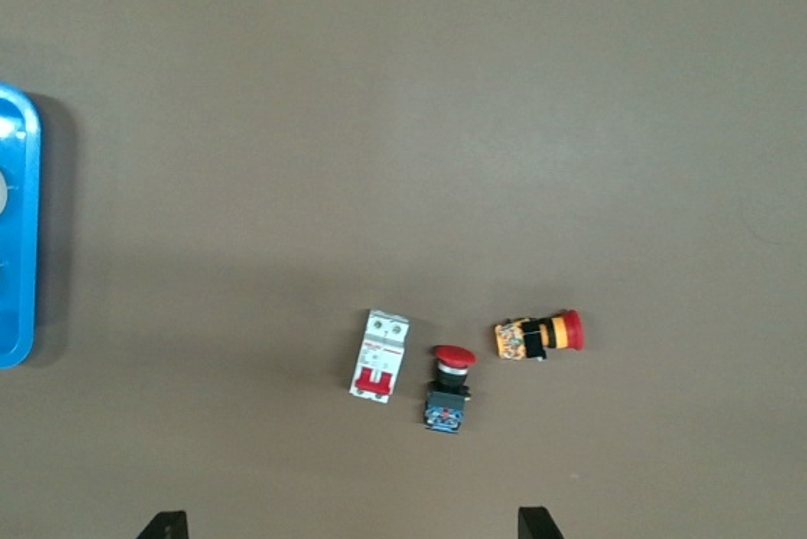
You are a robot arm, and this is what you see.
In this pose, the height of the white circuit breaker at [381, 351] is 2.7in.
